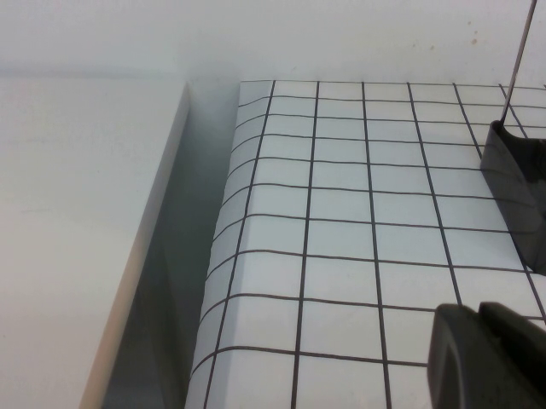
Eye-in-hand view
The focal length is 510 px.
From where the picture was taken, the spot at pixel <541, 245> is about 0.326 meters away.
The Euclidean distance from the spot at pixel <485, 119> to the spot at pixel <367, 21> measures 0.152 meters.
Comparing the spot at pixel <168, 276> with the spot at pixel <74, 354>, the object at greater depth is the spot at pixel <168, 276>.
In the comparison between the spot at pixel <238, 289> and the spot at pixel <485, 119>, the closer to the camera is the spot at pixel <238, 289>.
